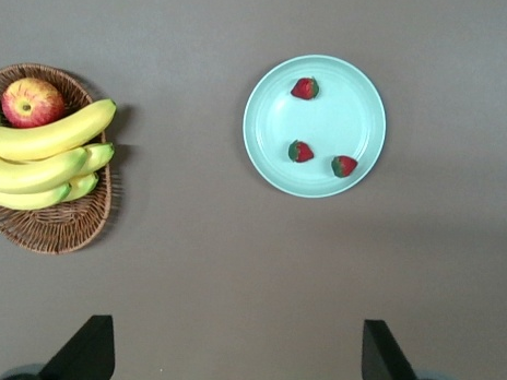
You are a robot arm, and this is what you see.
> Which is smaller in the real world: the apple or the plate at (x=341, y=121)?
the apple
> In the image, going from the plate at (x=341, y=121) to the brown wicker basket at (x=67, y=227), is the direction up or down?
down
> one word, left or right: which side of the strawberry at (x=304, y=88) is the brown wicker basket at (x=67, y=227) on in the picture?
left
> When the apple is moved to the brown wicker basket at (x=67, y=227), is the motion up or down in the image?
down
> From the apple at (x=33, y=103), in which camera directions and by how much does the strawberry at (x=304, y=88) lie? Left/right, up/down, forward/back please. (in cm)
right 36.1 cm, then up 2.3 cm, then forward 2.4 cm
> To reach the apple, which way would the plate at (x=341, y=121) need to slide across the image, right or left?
left
